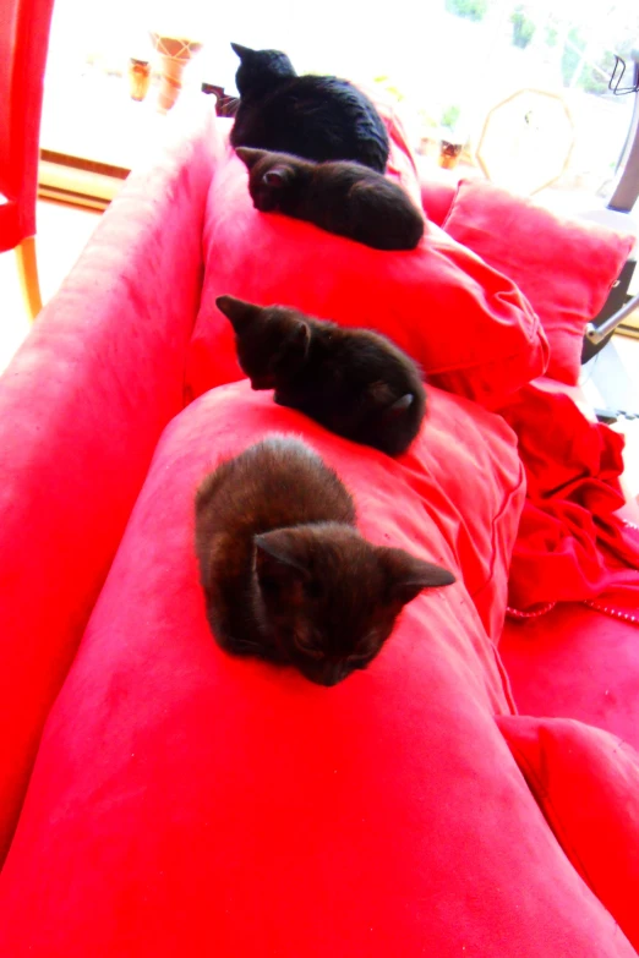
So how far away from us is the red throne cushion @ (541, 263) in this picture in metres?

1.49 m

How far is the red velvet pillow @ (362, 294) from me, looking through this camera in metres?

1.15 m

